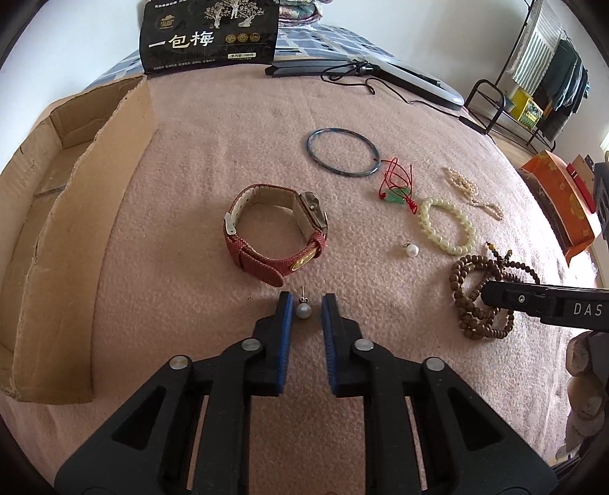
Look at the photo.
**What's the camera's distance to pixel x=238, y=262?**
125 mm

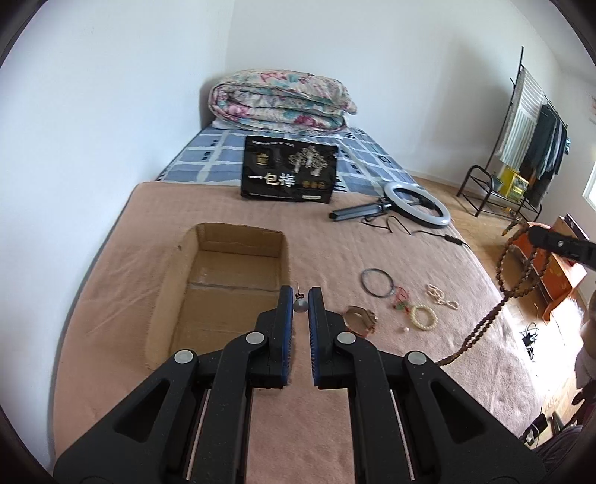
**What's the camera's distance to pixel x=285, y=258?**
364 mm

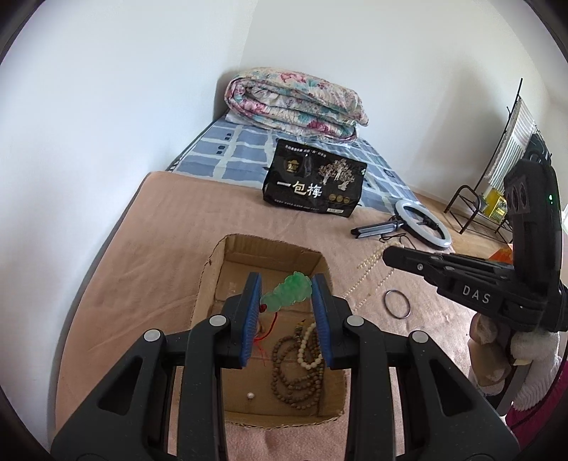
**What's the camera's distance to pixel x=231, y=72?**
1014 mm

